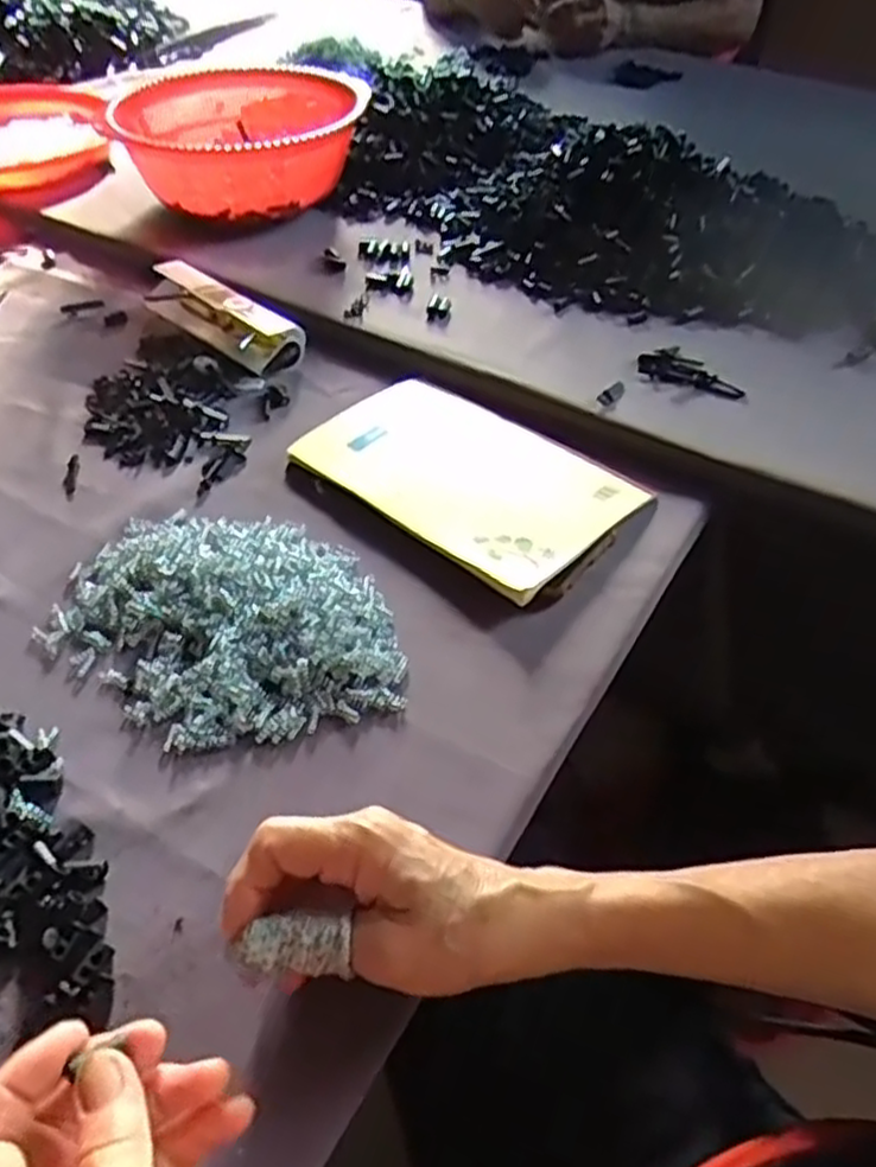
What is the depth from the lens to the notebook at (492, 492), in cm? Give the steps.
Edges: (348, 406), (595, 558)
Real size parallel to the image plane ≈ 19.1 cm
Apparent size = √((595 - 348)² + (558 - 406)²) = 290 px
Focal length ≈ 840 px
Distance = focal length × real size / apparent size = 840 × 19.1 / 290 = 55.3 cm
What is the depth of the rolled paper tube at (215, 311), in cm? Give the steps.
Edges: (153, 269), (304, 354)
Real size parallel to the image plane ≈ 13.9 cm
Apparent size = √((304 - 153)² + (354 - 269)²) = 173 px
Distance = focal length × real size / apparent size = 840 × 13.9 / 173 = 67.5 cm
